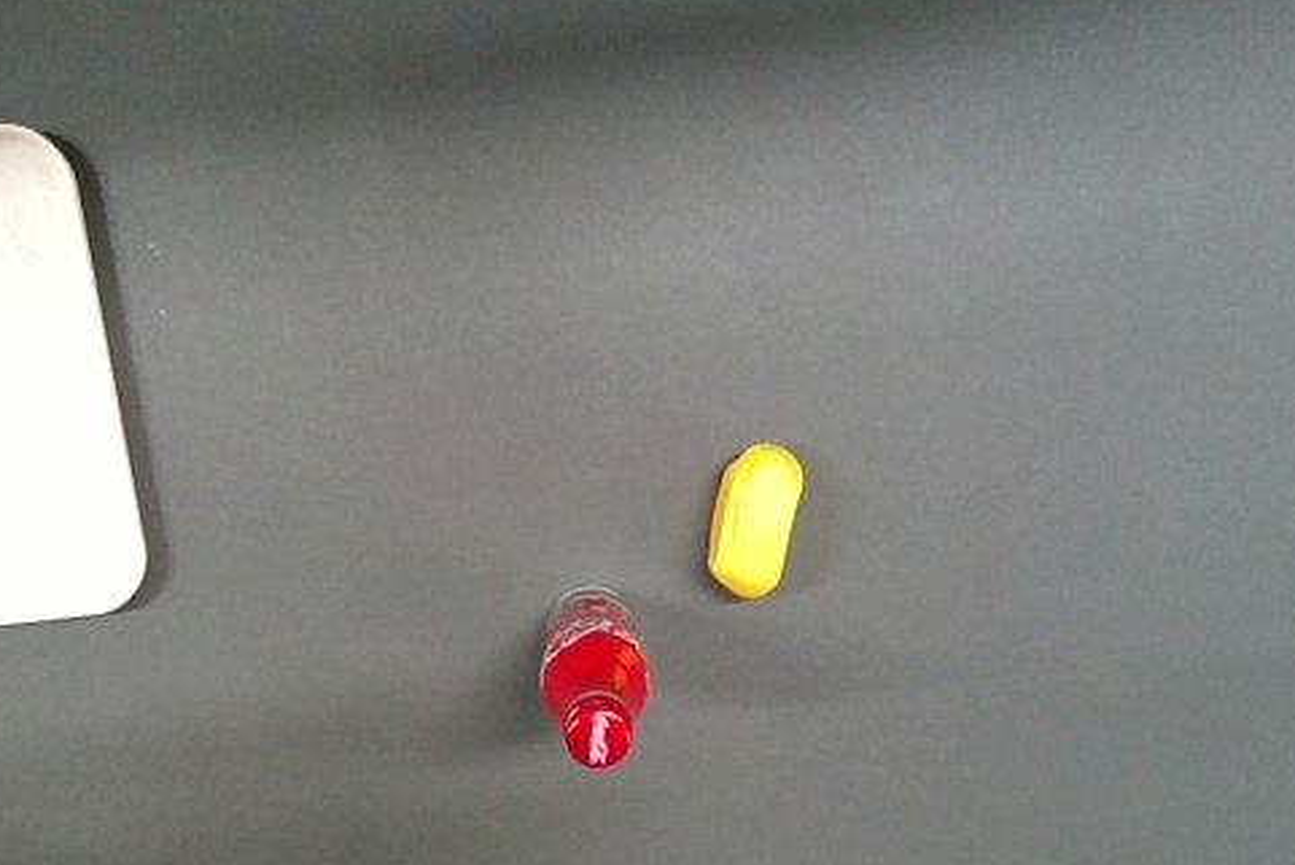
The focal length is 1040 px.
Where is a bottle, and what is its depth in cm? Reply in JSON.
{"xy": [596, 685], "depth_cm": 46.6}
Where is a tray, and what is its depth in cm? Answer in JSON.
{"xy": [20, 462], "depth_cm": 57.7}
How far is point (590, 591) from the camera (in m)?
0.596
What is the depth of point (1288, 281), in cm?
57.4
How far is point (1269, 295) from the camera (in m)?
0.575
